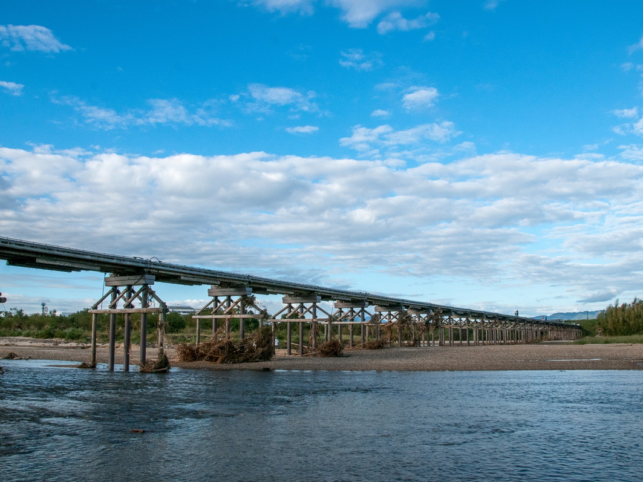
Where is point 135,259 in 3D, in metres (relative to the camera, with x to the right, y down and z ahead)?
(-10.01, 0.99, 29.99)

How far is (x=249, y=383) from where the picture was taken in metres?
23.5

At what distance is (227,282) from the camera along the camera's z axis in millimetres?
39270

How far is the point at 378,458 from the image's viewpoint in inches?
402

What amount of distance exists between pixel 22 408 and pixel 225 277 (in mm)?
21654

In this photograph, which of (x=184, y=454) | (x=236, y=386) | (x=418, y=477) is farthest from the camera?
(x=236, y=386)

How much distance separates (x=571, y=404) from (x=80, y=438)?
1347cm

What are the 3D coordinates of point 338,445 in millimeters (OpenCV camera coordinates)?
(348, 4187, 11306)

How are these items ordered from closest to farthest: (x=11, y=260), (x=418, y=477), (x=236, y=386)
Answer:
(x=418, y=477)
(x=236, y=386)
(x=11, y=260)

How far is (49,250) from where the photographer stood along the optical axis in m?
26.0

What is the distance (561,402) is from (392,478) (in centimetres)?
1034

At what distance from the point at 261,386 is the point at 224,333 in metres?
15.1

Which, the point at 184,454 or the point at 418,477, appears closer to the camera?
the point at 418,477

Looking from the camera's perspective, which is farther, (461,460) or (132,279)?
(132,279)

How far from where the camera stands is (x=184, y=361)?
36921mm

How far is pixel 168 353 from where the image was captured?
5287 cm

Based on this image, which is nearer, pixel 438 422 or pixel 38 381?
pixel 438 422

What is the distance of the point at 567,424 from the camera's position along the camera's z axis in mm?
13400

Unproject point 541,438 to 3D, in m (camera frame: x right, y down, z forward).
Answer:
(4.74, 4.26, 11.82)

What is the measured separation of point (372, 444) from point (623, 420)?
23.0ft

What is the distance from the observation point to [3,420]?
1418 centimetres

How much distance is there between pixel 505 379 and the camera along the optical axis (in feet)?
81.0

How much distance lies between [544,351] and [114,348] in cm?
3846
